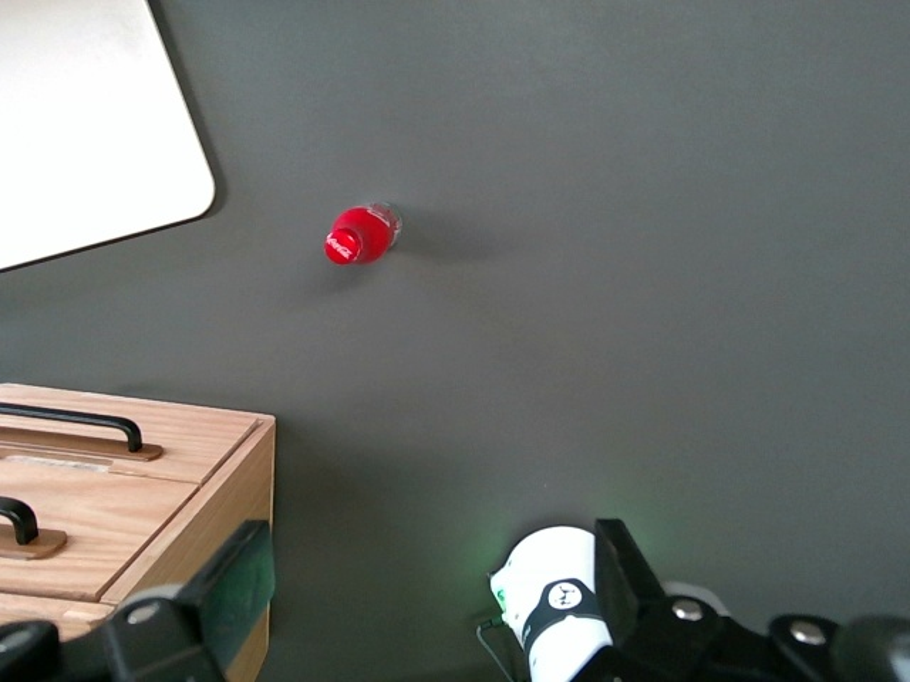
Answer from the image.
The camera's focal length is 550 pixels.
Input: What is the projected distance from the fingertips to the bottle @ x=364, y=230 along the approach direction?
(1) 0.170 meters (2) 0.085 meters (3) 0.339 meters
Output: (3) 0.339 meters
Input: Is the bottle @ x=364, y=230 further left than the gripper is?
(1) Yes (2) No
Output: (1) Yes
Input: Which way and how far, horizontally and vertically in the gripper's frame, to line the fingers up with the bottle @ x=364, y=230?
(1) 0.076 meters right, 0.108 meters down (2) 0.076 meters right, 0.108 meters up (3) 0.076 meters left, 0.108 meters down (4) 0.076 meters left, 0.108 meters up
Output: (4) 0.076 meters left, 0.108 meters up
